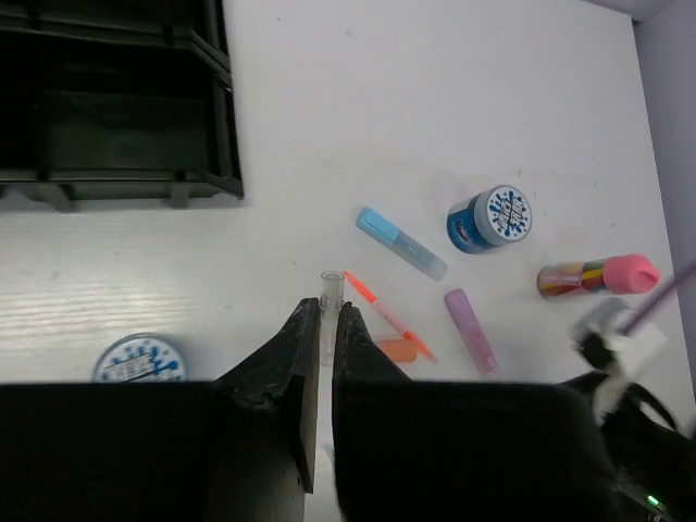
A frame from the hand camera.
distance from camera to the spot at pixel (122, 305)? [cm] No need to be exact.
37 centimetres
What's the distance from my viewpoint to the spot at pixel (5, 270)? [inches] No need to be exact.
13 inches
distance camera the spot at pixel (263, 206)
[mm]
425 millimetres
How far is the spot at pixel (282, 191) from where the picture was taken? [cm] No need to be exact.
43 centimetres
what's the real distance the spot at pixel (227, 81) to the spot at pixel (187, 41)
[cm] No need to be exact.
5 centimetres
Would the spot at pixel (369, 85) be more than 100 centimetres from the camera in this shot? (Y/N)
N
